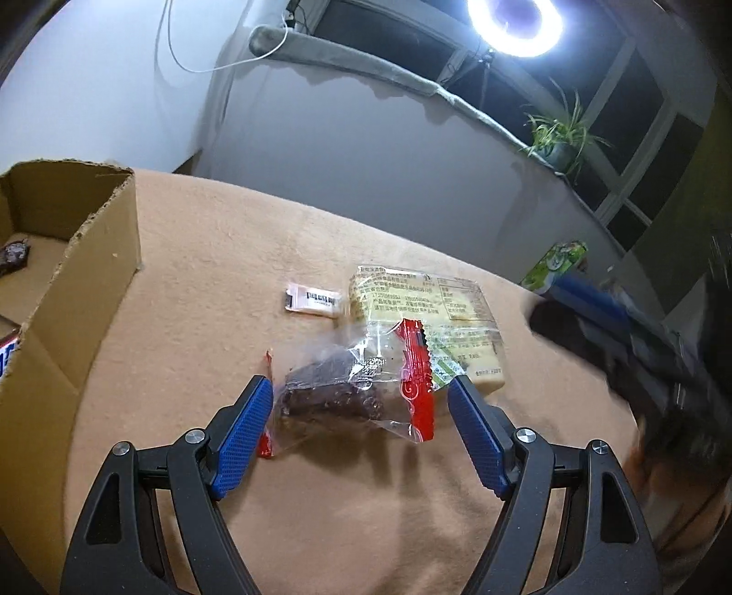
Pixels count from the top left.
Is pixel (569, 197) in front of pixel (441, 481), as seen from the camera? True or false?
false
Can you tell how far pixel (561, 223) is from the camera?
0.743m, roughly.
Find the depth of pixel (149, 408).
About 0.096m from the camera.
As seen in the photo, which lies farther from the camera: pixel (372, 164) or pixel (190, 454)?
Pixel (372, 164), by depth.
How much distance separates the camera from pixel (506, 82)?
0.501m.
